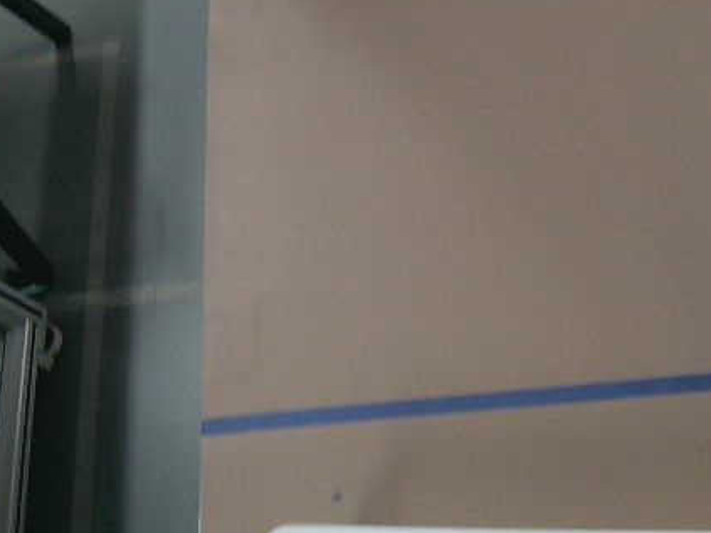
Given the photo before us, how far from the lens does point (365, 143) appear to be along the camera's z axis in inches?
19.95

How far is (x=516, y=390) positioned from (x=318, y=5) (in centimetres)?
30.0

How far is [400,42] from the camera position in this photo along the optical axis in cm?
52.9

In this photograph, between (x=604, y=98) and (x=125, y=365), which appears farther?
(x=125, y=365)

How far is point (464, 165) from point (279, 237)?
0.406 ft

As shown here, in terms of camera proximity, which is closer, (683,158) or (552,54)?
(683,158)

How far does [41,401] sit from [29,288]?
0.21 m

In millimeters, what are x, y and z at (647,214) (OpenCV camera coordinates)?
(171, -31, 455)

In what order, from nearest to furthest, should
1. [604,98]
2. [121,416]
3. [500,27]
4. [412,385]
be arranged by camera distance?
[412,385]
[604,98]
[500,27]
[121,416]

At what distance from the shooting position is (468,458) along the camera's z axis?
424 mm

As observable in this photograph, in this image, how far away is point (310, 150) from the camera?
51.3 cm

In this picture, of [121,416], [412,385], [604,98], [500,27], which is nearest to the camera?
[412,385]

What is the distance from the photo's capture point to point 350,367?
1.494 feet

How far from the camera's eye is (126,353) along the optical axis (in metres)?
1.41

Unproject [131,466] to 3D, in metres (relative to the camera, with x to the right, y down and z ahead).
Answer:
(-0.379, 0.340, 1.326)

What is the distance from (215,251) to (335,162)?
0.311ft

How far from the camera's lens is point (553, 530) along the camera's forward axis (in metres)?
0.40

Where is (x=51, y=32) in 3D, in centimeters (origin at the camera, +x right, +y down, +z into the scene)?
(-62.9, -48.3, 167.2)

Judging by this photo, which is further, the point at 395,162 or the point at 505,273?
the point at 395,162

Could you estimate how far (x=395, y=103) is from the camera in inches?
20.21

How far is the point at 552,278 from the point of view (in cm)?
45.1

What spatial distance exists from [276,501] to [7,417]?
1.02 metres
